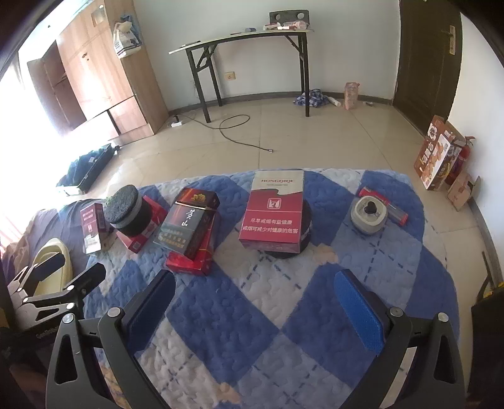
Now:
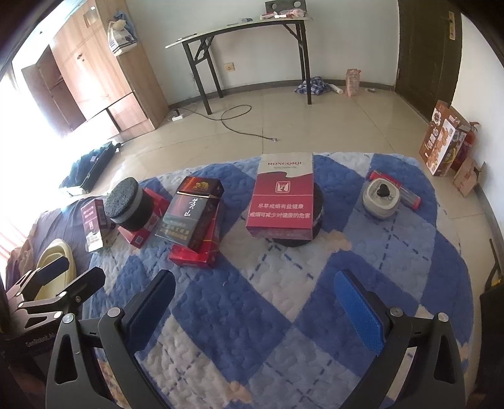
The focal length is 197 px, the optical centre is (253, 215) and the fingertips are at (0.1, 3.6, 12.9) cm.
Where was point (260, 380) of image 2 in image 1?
[248, 382]
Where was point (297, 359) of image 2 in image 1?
[284, 363]
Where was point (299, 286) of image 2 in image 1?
[287, 295]
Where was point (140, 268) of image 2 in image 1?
[136, 273]
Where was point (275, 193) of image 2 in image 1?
[266, 209]
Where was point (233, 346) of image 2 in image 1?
[223, 349]
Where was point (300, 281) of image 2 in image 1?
[289, 290]
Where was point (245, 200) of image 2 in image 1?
[239, 213]
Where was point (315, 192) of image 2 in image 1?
[303, 209]
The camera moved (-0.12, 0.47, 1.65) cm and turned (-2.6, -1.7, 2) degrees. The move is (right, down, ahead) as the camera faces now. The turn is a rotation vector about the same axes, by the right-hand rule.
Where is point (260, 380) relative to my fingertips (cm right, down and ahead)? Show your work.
Match in image 1: (248, 382)
Lens distortion: too large to triangulate
Depth: about 16.4 cm
Right of the camera: about 0.8 cm
Down from the camera: about 18.6 cm
Offset = (right, down, depth) - fingertips = (0.8, 18.6, 16.4) - (0.1, 3.6, 12.9) = (0.7, 15.0, 3.5) cm
If I closed now, would that point be between the fingertips? no
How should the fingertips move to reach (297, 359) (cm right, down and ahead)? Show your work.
Match in image 1: (284, 363)
Lens distortion: too large to triangulate
Depth: about 17.0 cm
Right of the camera: about 4.8 cm
Down from the camera: about 15.8 cm
Offset = (right, down, depth) - fingertips = (4.8, 15.8, 17.0) - (0.1, 3.6, 12.9) = (4.7, 12.2, 4.1) cm
If I closed now, would that point be between the fingertips? no
